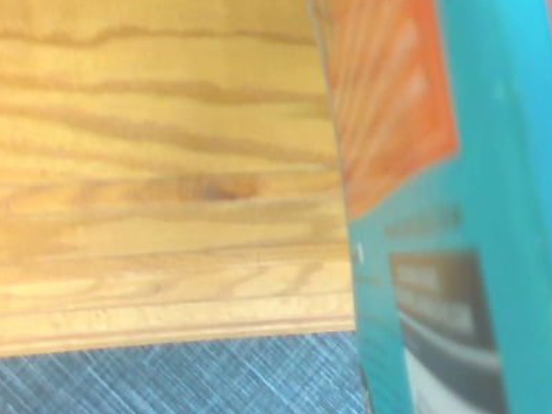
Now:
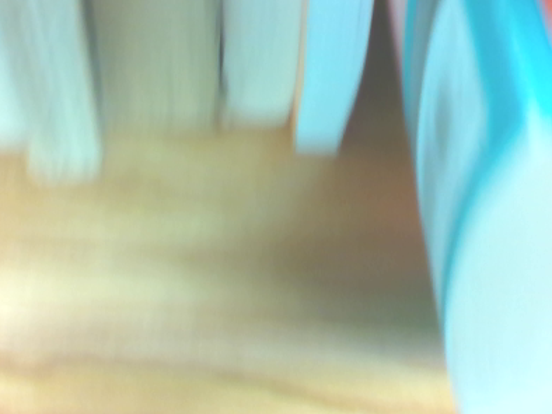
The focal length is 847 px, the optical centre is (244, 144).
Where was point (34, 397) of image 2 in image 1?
[90, 63]
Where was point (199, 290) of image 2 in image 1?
out of view
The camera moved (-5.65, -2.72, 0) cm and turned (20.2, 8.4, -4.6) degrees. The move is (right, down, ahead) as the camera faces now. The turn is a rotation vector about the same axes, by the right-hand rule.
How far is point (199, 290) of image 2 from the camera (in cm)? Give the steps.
In image 1: out of view, so can't triangulate
Depth by eye: about 19.8 cm
